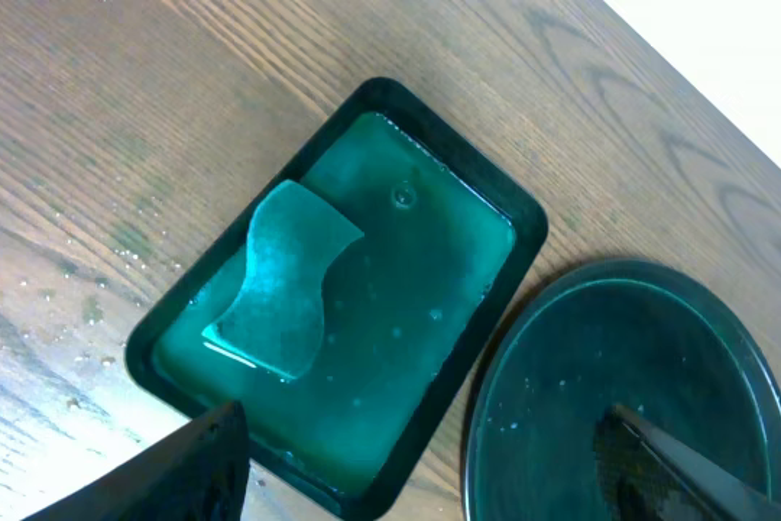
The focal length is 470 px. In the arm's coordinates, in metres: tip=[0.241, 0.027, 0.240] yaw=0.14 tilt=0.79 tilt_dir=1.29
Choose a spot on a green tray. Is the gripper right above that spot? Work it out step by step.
Green tray: at (456, 222)
Going straight down, the gripper lands at: (281, 394)
Error right in the image: about 0.129 m
Error up in the image: about 0.138 m
Image right, in the arm's axes = (cos(yaw), sin(yaw)) = (cos(0.14), sin(0.14)) = (0.990, 0.140)
Image up, in the arm's axes = (-sin(yaw), cos(yaw)) = (-0.140, 0.990)
Move = error right * image right + error up * image up = 0.129 * (0.990, 0.140) + 0.138 * (-0.140, 0.990) = (0.108, 0.155) m
Goal = tip + move = (0.241, 0.027) + (0.108, 0.155) = (0.349, 0.182) m
Length of the move = sqrt(0.108^2 + 0.155^2) = 0.189 m
Lined up (within 0.02 m)? 0.189 >= 0.02, so no
